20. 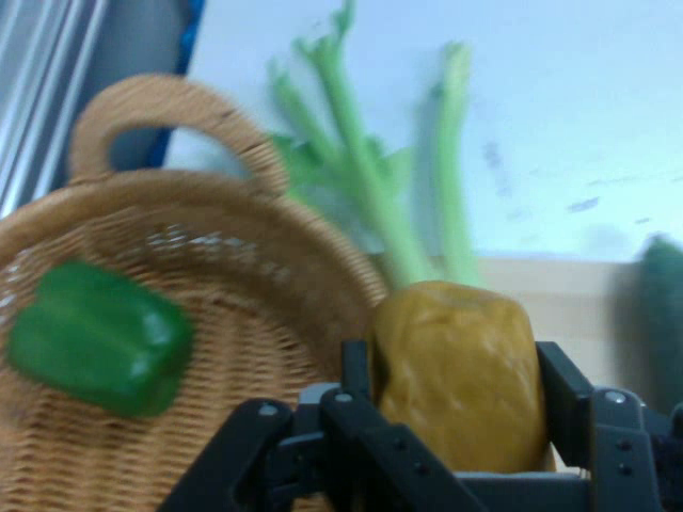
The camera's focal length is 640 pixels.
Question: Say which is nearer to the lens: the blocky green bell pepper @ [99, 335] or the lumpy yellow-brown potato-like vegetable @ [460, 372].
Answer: The lumpy yellow-brown potato-like vegetable.

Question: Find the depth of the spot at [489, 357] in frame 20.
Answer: 6.2 inches.

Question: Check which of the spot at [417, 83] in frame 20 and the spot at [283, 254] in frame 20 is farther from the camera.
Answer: The spot at [417, 83] in frame 20.

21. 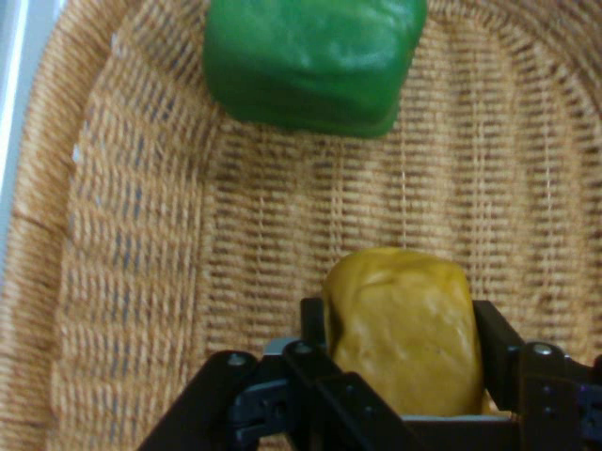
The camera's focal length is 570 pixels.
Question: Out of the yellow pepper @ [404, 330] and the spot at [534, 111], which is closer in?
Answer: The yellow pepper @ [404, 330].

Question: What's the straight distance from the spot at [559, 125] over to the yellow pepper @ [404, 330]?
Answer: 4.9 inches.

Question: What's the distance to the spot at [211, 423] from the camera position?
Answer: 4.2 inches.

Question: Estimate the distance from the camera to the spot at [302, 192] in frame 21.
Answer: 9.5 inches.

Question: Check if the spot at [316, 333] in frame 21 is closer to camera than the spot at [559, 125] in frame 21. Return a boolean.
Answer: True

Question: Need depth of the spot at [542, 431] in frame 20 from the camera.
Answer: 6.1 inches.

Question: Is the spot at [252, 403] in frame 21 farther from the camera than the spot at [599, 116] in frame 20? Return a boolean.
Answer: False

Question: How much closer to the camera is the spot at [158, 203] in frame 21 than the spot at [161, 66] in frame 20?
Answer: 9.1 inches.

